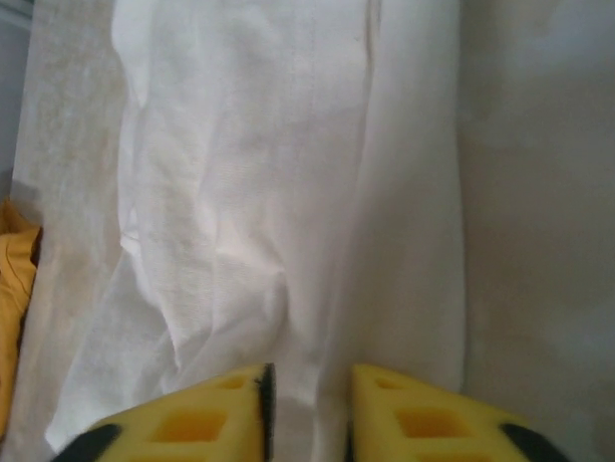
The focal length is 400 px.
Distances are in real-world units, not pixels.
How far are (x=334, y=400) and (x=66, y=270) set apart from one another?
0.249 meters

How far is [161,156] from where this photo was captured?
5.86 inches

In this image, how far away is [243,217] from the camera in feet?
0.402

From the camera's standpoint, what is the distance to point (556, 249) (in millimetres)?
78

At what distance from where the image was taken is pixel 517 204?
83mm

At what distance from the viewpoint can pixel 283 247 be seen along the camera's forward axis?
11.3 cm

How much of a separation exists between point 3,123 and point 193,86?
1.432ft

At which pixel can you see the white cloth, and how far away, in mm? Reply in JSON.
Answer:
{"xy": [250, 189], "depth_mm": 122}

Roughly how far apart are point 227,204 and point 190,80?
5.4 centimetres

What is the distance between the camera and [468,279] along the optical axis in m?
0.089

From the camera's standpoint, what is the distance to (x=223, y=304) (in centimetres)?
12.5

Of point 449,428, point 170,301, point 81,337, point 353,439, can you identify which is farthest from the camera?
point 81,337

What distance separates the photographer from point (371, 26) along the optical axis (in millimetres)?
103

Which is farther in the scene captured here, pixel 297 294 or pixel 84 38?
pixel 84 38

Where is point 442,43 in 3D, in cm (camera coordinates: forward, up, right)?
(9.0, 4.3, 3.1)

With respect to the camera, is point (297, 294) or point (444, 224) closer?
point (444, 224)

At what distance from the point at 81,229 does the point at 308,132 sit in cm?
20.6

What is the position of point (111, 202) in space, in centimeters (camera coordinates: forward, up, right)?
(22.7, 1.6, -11.3)
